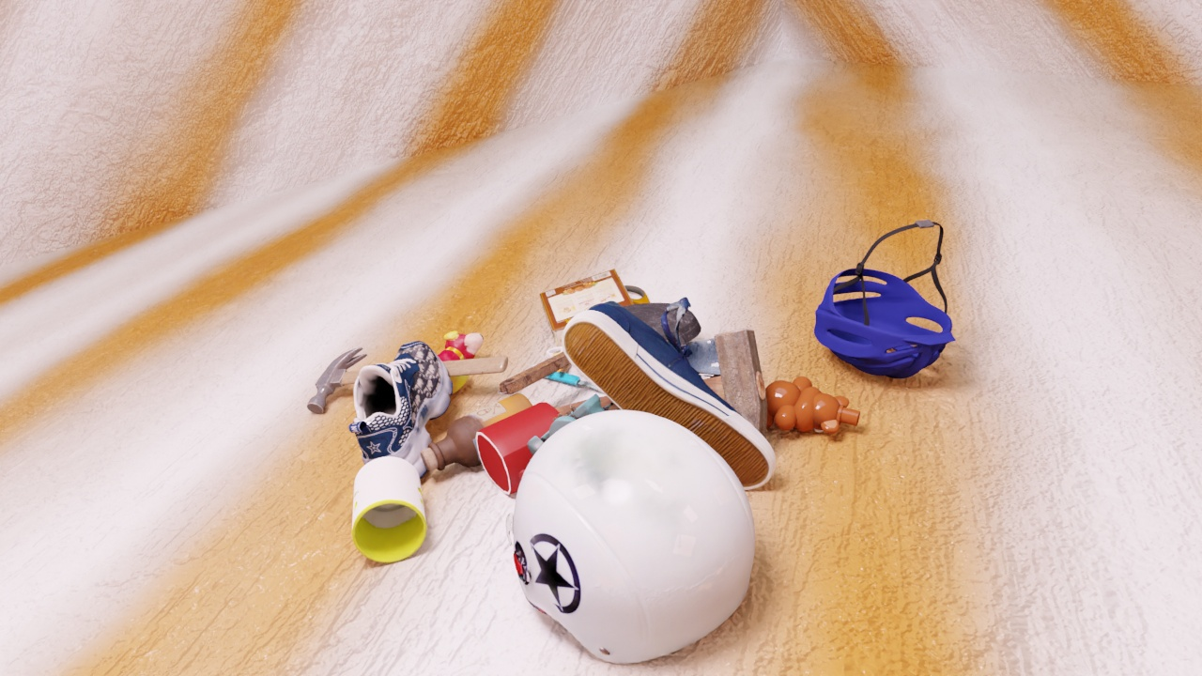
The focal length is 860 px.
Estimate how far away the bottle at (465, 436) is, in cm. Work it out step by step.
Edge pixels: (434, 472), (518, 393)
Physical size ≈ 15.3 cm
Size in the image = sqrt((518 - 434)^2 + (472 - 393)^2) = 115 px
Distance from the camera = focal length * physical size / size in the image = 860 * 15.3 / 115 = 114.4 cm
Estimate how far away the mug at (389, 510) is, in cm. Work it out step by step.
Edge pixels: (387, 456), (387, 563)
Physical size ≈ 12.7 cm
Size in the image = 563 - 456 = 107 px
Distance from the camera = focal length * physical size / size in the image = 860 * 12.7 / 107 = 102.1 cm
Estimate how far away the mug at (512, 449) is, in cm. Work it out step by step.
Edge pixels: (547, 402), (500, 488)
Physical size ≈ 12.2 cm
Size in the image = sqrt((547 - 500)^2 + (488 - 402)^2) = 98 px
Distance from the camera = focal length * physical size / size in the image = 860 * 12.2 / 98 = 107.1 cm
